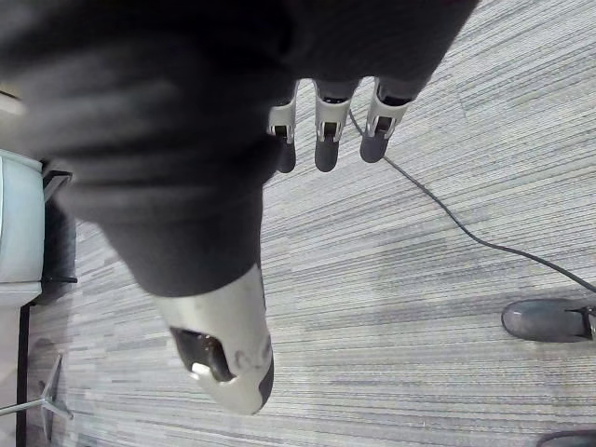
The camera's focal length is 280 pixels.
Prompt: The spot at (494, 319) and the spot at (135, 337): which of them is farther from the lens?
Response: The spot at (135, 337), it's more distant.

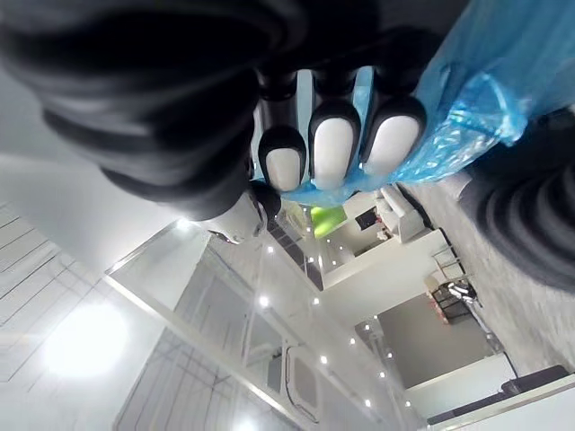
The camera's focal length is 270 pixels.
Prompt: The spot at (262, 126) and the spot at (491, 162): which of them is farther from the lens?
Response: The spot at (491, 162), it's more distant.

